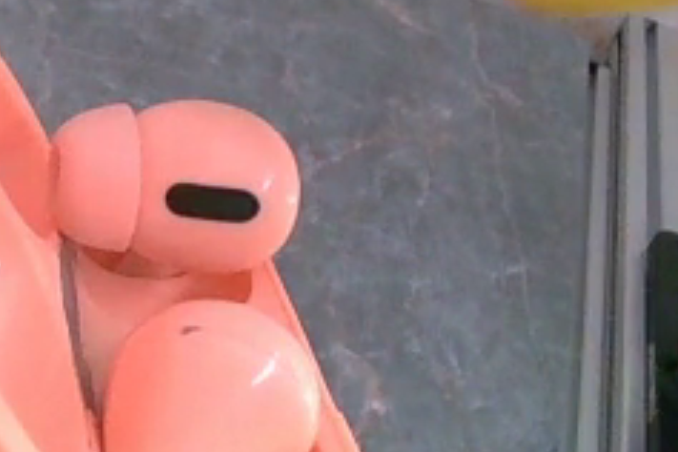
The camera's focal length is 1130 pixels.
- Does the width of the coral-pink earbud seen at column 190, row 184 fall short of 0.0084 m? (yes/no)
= no
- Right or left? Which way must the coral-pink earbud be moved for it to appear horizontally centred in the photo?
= right
